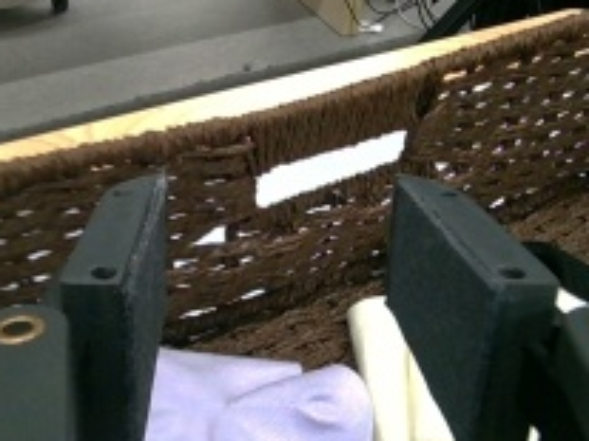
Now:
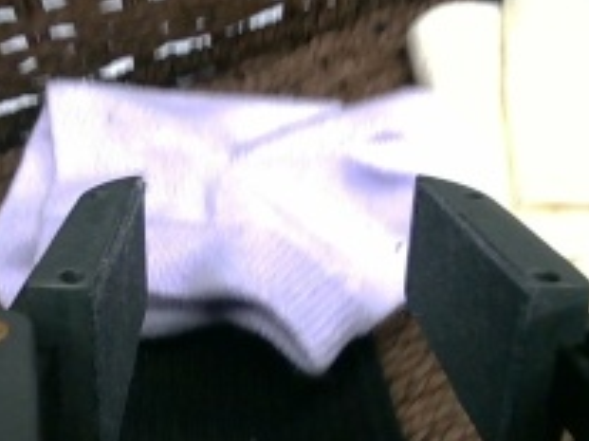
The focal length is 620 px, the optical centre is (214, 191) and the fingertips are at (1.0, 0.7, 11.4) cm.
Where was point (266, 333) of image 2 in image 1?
out of view
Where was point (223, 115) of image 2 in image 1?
[221, 372]
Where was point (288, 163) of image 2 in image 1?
[261, 411]
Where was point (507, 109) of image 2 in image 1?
[409, 374]
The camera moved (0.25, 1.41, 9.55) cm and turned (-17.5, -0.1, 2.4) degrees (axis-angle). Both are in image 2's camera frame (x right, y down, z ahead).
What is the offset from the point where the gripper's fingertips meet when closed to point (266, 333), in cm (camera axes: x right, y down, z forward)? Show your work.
Match in image 1: out of view, so can't triangulate
Depth by eye ≈ 11.9 cm
Right of the camera = (x − centre x) × depth ÷ focal length = (266 − 214) × 11.9 ÷ 620 = 1.0 cm
Down from the camera = (y − centre y) × depth ÷ focal length = (333 − 191) × 11.9 ÷ 620 = 2.7 cm
From the fingertips = (right, down, depth) − fingertips = (1.0, 2.7, 11.9) − (1.0, 0.7, 11.4) = (0.0, 2.0, 0.5) cm
Would the fingertips close on that exact spot? no
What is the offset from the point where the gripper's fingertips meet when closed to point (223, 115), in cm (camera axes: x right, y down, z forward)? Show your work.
Match in image 1: (221, 372)
Lens distortion: small
Corrected for the turn = (221, 372) rotated by (17.5, 0.1, -2.4) degrees = (225, 177)
Shift in y = 177 − 115 = 62 px
Pixels from centre = 177 − 191 = -14 px
Depth = (focal length × move down − pixels from centre × move ahead) ÷ shift = (620 × 1.41 − (-14) × 9.55) ÷ 62 = (874.2 − (-133.7)) ÷ 62 = 1007.9 ÷ 62 = 16.3 cm
Right of the camera = (x − centre x) × depth ÷ focal length = (223 − 214) × 16.3 ÷ 620 = 0.2 cm
Down from the camera = (y − centre y) × depth ÷ focal length = (115 − 191) × 16.3 ÷ 620 = -2.0 cm
From the fingertips = (right, down, depth) − fingertips = (0.2, -2.0, 16.3) − (1.0, 0.7, 11.4) = (-0.8, -2.7, 4.9) cm
Would the fingertips close on that exact spot? no
